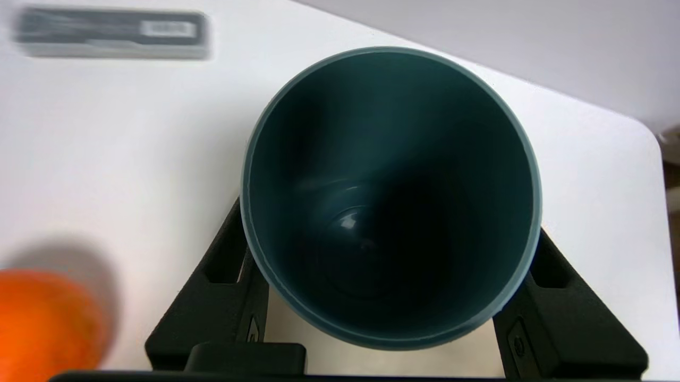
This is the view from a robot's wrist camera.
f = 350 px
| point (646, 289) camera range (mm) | 284 |
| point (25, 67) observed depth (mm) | 256 |
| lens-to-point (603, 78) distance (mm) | 325 |
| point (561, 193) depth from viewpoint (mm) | 303 |
